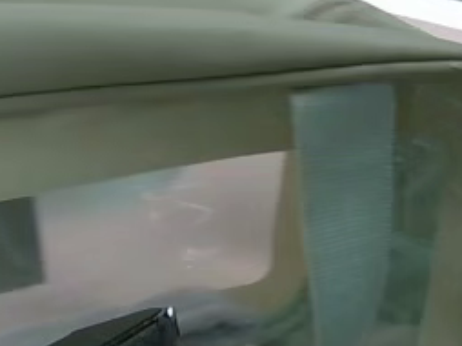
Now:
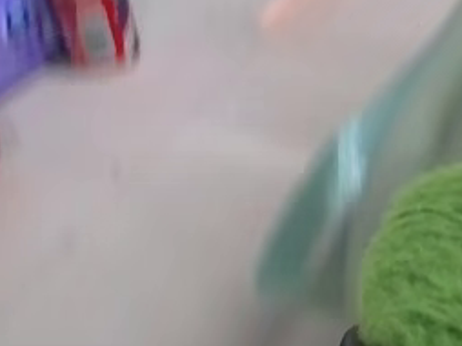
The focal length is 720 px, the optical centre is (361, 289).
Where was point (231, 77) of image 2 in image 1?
hidden
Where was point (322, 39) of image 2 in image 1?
hidden
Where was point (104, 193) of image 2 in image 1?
out of view
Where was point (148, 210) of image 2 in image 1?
out of view
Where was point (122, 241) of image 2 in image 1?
out of view
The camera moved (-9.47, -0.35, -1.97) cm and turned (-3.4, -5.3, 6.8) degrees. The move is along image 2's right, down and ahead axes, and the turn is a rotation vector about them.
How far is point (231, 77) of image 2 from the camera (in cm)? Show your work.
Same point in image 1: hidden, so can't triangulate
Depth ≈ 49.4 cm
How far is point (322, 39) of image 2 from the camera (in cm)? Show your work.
Same point in image 1: hidden, so can't triangulate
Depth ≈ 54.0 cm
